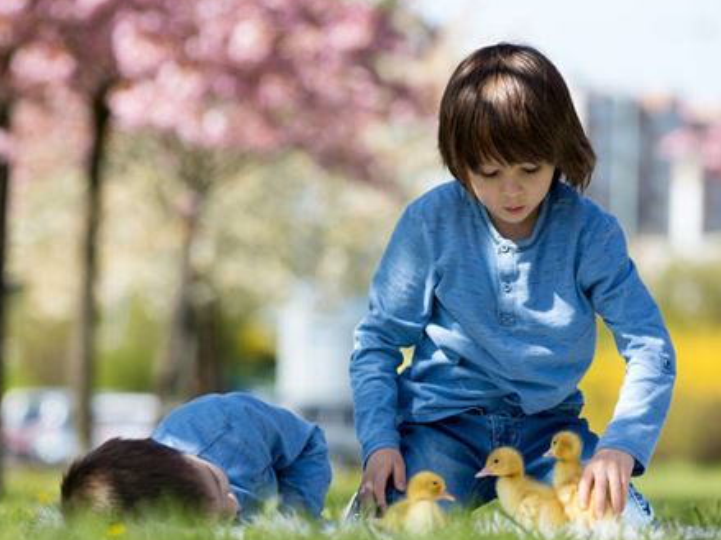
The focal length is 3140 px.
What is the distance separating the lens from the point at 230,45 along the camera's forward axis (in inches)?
1121

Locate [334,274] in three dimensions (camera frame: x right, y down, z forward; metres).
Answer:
(-0.43, 0.08, 51.58)

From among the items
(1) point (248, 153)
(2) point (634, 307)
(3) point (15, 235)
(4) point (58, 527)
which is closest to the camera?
(4) point (58, 527)

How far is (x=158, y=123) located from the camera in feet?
97.7

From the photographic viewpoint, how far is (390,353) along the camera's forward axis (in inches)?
340

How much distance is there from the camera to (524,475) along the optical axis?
321 inches

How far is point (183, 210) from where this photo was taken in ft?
128

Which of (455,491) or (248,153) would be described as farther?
(248,153)

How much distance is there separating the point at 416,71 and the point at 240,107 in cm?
943

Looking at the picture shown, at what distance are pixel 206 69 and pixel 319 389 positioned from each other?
35594mm

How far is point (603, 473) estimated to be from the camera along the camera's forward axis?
7293mm

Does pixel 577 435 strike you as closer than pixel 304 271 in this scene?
Yes

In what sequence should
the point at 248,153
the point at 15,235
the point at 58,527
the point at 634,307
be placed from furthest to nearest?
the point at 15,235 → the point at 248,153 → the point at 634,307 → the point at 58,527

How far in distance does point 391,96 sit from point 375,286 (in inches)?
1044

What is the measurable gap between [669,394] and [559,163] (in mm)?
646

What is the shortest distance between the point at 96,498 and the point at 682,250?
6978cm

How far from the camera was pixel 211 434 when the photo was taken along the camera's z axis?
8.74 metres

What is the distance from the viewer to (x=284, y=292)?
54649 mm

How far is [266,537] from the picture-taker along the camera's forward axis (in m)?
6.20

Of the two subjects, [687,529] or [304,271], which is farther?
[304,271]

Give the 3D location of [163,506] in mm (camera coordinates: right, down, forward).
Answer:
(-461, 553, 7357)

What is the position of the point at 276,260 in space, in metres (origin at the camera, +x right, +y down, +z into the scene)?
(-1.34, -0.16, 50.22)

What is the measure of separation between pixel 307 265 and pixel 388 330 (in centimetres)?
4252
